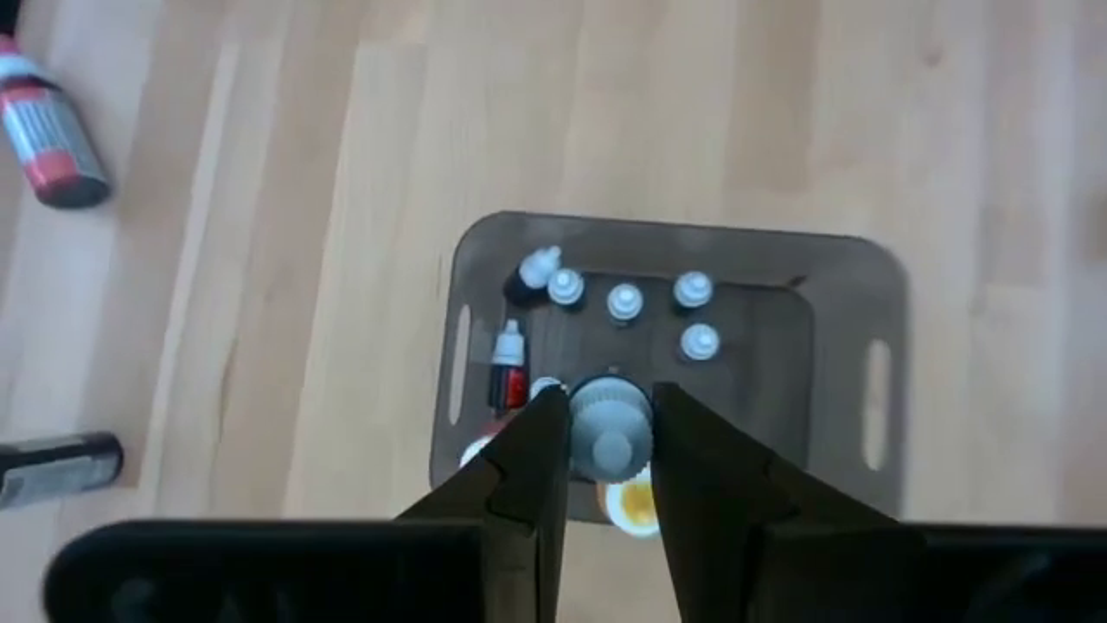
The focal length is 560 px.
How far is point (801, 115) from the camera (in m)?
0.332
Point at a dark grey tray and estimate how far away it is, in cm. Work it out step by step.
Pixel: (808, 303)
Opposite edges: (443, 347), (905, 375)
Size in the image = √((905 - 443)² + (375 - 347)²) = 463 px
True size ≈ 26.3 cm
Depth = focal length × true size / size in the image = 560 × 26.3 / 463 = 31.8 cm
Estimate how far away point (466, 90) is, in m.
0.350
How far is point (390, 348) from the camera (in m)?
0.334
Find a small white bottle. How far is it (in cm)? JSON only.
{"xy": [625, 296], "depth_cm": 27.9}
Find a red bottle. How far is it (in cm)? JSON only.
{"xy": [47, 137], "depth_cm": 33.3}
